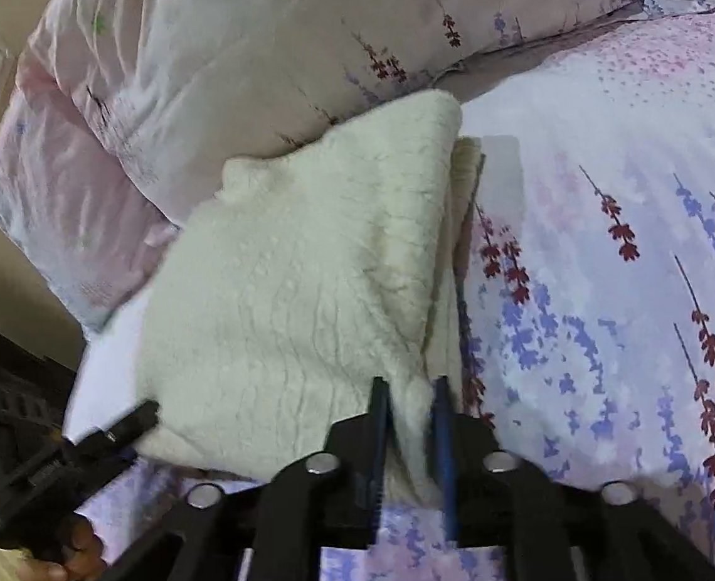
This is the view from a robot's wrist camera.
Tell me the distance from the camera to the point at 508,19.
=> 20.8 centimeters
The point at 280,322 is how far from the camera?
=> 16.9 centimeters
Is the point at 616,123 at less than 8.9 centimeters from the camera? Reply YES or NO.
=> NO
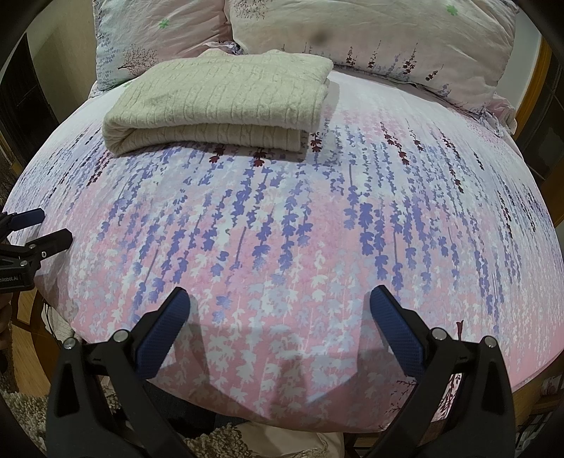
Tell me the distance from the camera to the point at 142,212.
=> 14.2 centimeters
The point at 250,354 is how far from the camera?
=> 10.1 centimeters
Is the point at 196,60 at less than 50 centimeters from the camera? Reply YES or NO.
=> YES
